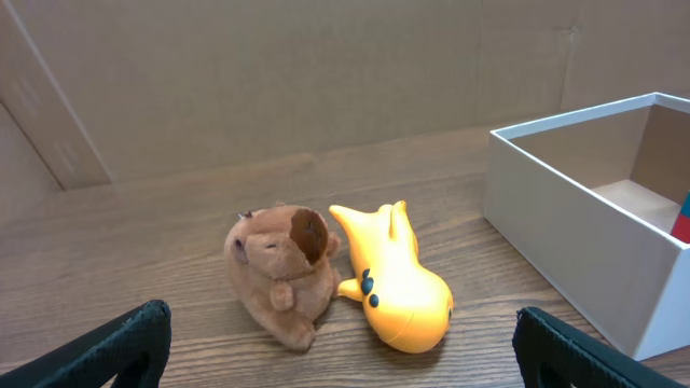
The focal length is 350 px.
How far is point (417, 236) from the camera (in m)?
0.377
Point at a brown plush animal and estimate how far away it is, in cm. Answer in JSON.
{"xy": [281, 246], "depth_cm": 24.5}
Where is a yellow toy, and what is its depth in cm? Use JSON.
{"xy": [403, 292], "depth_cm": 23.7}
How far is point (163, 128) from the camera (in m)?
0.585
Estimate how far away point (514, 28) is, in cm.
52.5
